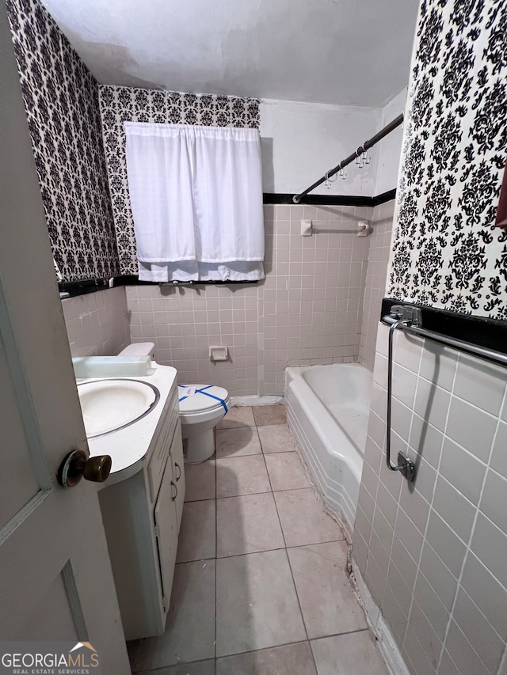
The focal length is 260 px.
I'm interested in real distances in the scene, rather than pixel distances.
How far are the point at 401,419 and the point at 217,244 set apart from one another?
156 centimetres

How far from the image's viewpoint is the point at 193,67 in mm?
1445

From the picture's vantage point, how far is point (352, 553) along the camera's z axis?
1.07m

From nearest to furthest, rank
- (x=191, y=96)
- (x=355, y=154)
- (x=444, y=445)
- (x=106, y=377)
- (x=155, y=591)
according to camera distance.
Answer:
(x=444, y=445)
(x=155, y=591)
(x=106, y=377)
(x=355, y=154)
(x=191, y=96)

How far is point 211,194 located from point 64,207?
865mm

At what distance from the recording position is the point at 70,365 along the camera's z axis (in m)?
0.45

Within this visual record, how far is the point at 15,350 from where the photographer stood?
0.33 m

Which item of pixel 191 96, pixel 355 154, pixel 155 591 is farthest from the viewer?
pixel 191 96

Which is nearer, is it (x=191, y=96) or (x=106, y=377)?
(x=106, y=377)

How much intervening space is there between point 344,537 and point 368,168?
7.73ft

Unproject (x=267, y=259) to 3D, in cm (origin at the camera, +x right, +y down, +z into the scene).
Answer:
(11, -60, 200)

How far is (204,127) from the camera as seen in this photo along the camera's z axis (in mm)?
1646

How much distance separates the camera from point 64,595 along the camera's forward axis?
1.40 feet

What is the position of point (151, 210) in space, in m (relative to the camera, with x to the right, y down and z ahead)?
(-0.67, -0.83, 1.71)

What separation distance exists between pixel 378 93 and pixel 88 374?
2.37 meters

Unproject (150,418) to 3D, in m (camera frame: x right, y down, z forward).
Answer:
(-0.33, 0.26, 0.83)

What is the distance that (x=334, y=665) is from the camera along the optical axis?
0.85 m

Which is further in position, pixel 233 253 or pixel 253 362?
pixel 253 362

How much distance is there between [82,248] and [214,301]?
90 centimetres

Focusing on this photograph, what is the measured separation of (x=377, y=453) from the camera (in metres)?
0.87

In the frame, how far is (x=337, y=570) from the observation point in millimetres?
1110

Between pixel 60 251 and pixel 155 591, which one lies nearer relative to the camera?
pixel 155 591

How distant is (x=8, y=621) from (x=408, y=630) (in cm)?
98
